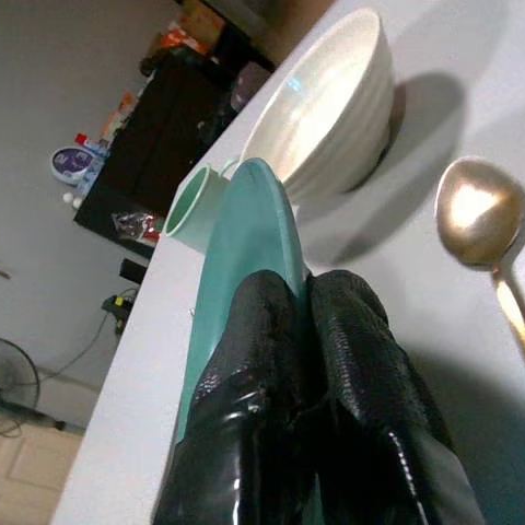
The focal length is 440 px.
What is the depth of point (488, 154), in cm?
22.0
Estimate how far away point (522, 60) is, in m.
0.23
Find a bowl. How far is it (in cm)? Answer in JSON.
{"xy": [337, 147], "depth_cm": 25.5}
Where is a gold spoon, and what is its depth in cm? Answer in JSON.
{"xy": [480, 205], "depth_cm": 19.8}
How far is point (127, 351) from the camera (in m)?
0.66
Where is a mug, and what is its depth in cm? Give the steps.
Location: (191, 218)
Edge pixels: (183, 243), (210, 166)
Size in pixels = √((210 - 183)² + (243 - 166)²) = 82 px
Real size ≈ 7.5 cm
Depth = focal length · real size / size in pixels = 440 · 7.5 / 82 = 40.2 cm
